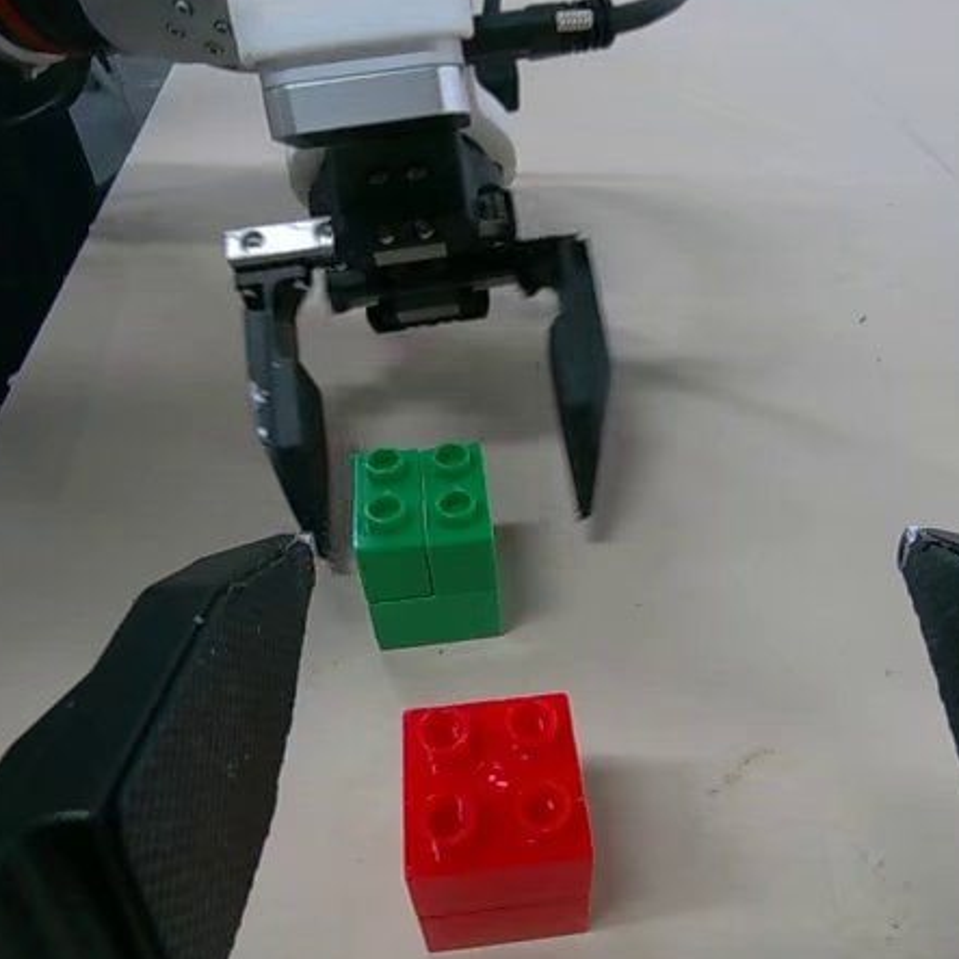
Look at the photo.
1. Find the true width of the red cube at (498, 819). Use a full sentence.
To fit around the red cube at (498, 819), the fingers should spread 0.030 metres.
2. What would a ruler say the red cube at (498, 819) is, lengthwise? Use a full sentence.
The actual length of the red cube at (498, 819) is close to 0.044 metres.
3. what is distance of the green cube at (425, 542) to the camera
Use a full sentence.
From the lens, the green cube at (425, 542) is about 0.183 metres away.
